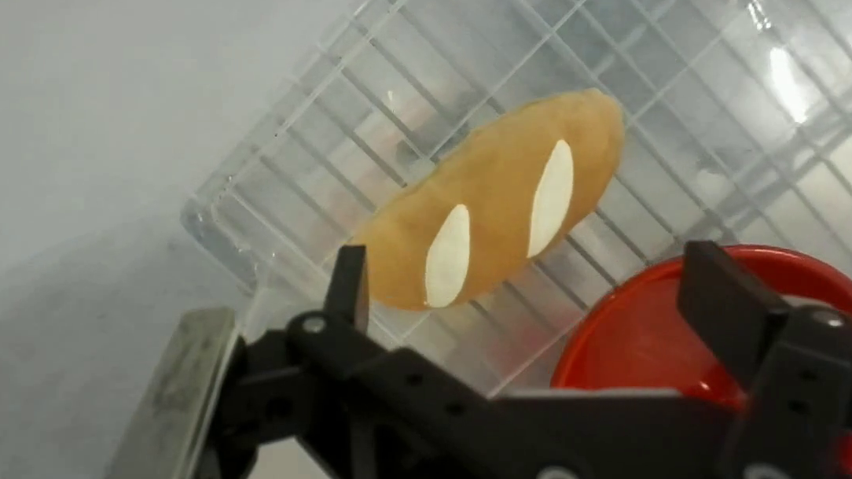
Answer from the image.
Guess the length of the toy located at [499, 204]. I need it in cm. 13.7
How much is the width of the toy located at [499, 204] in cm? 5.9
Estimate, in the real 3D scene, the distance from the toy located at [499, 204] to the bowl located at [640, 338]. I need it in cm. 11.9
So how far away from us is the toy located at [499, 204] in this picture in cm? 24.0
